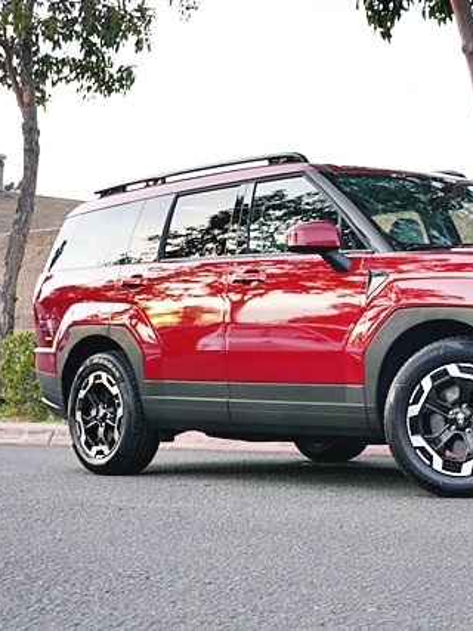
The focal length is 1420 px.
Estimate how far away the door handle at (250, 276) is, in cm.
749.5
